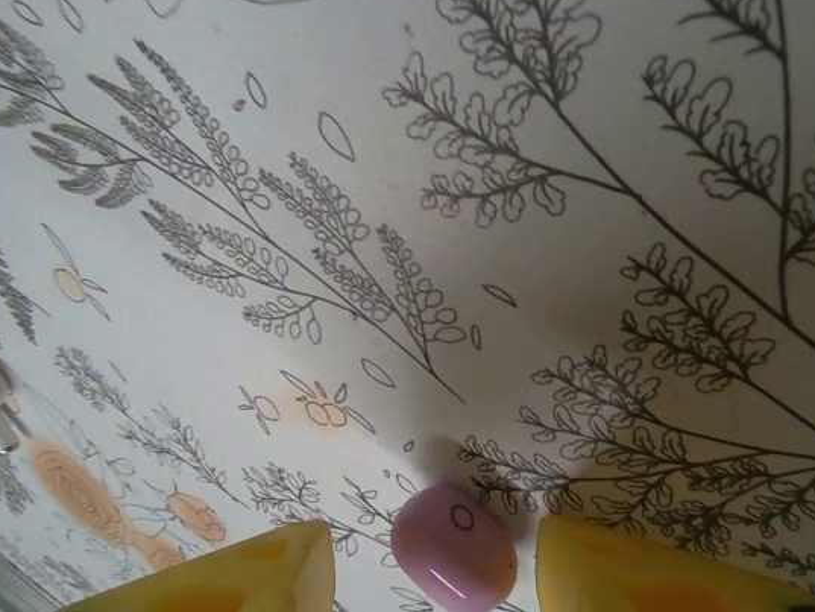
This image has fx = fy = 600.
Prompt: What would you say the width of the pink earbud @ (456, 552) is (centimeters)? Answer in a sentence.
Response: The width across the pink earbud @ (456, 552) works out to 2.2 cm.

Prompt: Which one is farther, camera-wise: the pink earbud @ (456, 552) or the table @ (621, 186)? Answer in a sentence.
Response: Depth comparison of the pink earbud @ (456, 552) and the table @ (621, 186): the farther is the pink earbud.

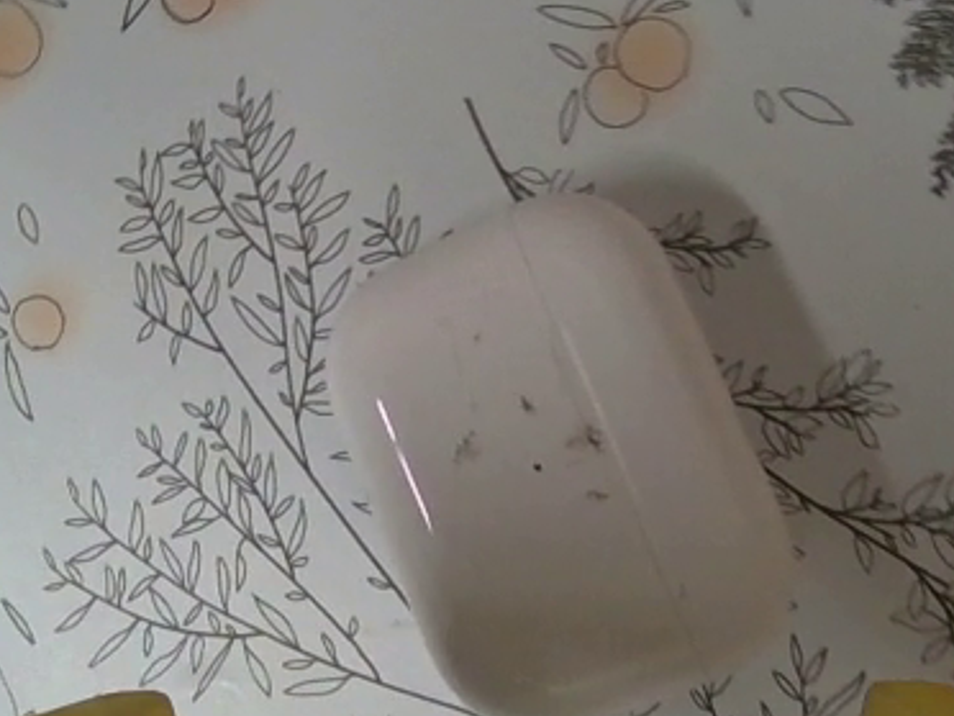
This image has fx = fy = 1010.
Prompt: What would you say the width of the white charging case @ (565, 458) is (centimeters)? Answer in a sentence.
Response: The width across the white charging case @ (565, 458) works out to 4.3 cm.

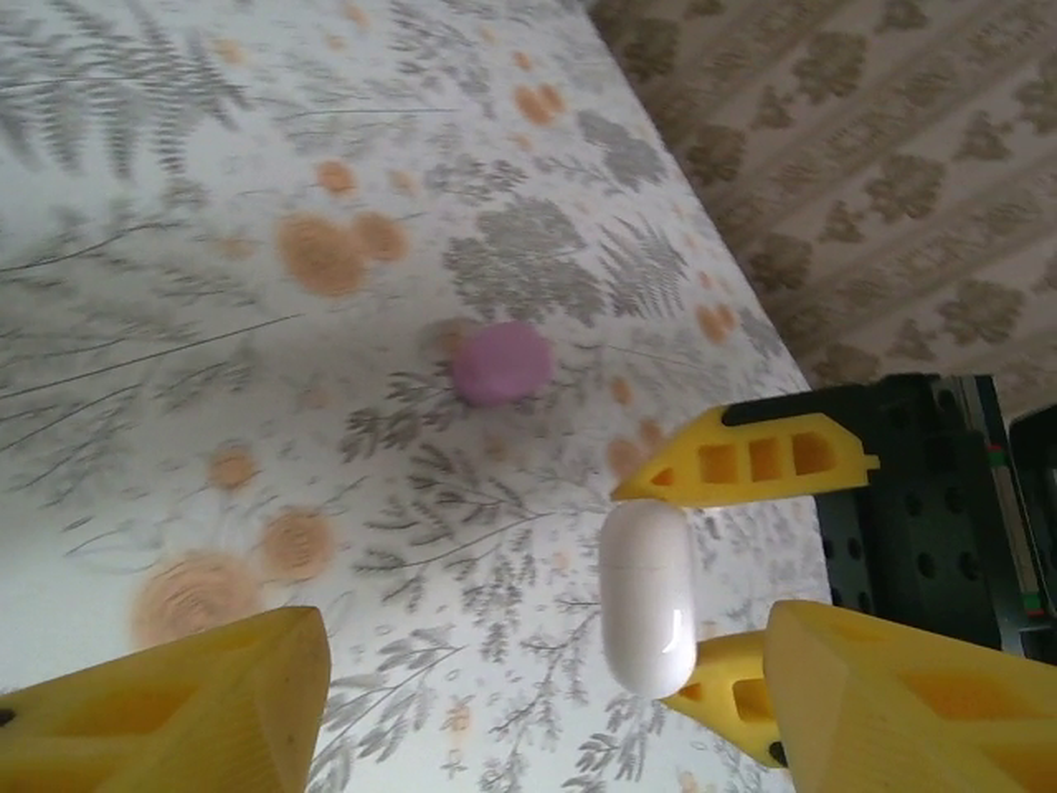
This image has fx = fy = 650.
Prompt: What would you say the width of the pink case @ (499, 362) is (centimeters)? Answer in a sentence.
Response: The width across the pink case @ (499, 362) works out to 4.2 cm.

